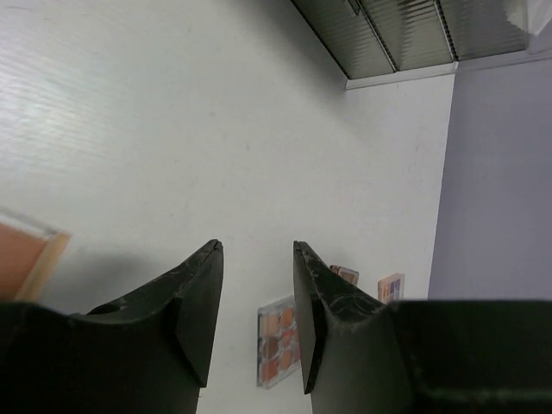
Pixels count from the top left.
**Question:** Check whether the distance from the camera to pixel column 171, row 14 is below 0.3 m.
[A] Yes
[B] No
**Answer:** A

**Question:** The brown-pink palette at column 278, row 341 and pixel column 473, row 63: distance?
[A] 0.143 m
[B] 1.235 m
[C] 0.603 m
[D] 0.294 m
**Answer:** D

**Question:** i need the depth for pixel column 473, row 63
[A] 0.566 m
[B] 0.285 m
**Answer:** B

**Question:** What is the direct line distance between pixel column 171, row 14 and pixel column 210, row 342?
[A] 0.191 m
[B] 0.382 m
**Answer:** A

**Question:** Determine whether the brown-pink palette at column 278, row 341 is located at a distance greater than 0.2 m from the camera.
[A] Yes
[B] No
**Answer:** A

**Question:** Pixel column 109, row 44 — depth?
[A] 0.104 m
[B] 0.308 m
[C] 0.531 m
[D] 0.179 m
**Answer:** D

